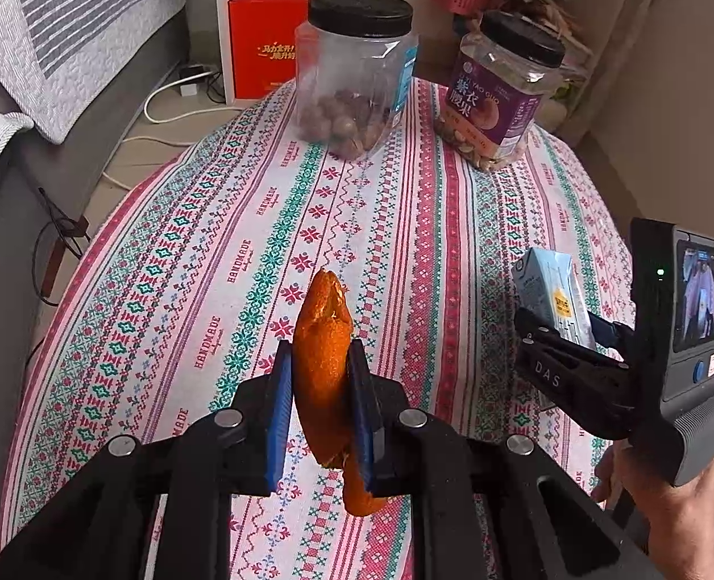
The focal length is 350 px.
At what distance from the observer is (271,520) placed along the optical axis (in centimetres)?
18.0

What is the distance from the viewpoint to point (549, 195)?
1.161ft

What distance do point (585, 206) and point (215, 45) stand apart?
1.133 m

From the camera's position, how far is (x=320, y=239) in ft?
0.929

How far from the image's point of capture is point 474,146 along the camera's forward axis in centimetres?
34.6

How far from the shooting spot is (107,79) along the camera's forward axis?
1.495ft

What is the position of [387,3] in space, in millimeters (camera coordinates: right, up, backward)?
(34, 242, -225)

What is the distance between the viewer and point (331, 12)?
0.208m

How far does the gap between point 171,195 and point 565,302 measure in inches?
13.79

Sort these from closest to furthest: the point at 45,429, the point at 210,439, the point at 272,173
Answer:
the point at 210,439, the point at 45,429, the point at 272,173

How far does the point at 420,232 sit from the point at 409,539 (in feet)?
0.809

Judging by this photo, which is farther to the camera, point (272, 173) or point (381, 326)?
point (272, 173)

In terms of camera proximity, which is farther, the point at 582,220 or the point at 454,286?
the point at 582,220

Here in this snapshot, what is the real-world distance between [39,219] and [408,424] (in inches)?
24.68

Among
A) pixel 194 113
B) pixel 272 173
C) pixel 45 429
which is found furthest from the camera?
pixel 194 113

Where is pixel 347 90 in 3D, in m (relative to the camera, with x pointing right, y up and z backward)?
(-0.005, 0.175, -0.272)

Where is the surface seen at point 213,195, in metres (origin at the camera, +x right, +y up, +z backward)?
(-0.133, 0.088, -0.298)

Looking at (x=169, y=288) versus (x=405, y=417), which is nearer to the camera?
(x=405, y=417)

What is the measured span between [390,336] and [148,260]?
202mm

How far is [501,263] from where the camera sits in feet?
0.994

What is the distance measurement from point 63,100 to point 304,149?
17.81 inches

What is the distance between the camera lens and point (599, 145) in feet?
2.638

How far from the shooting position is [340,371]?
10.5 cm
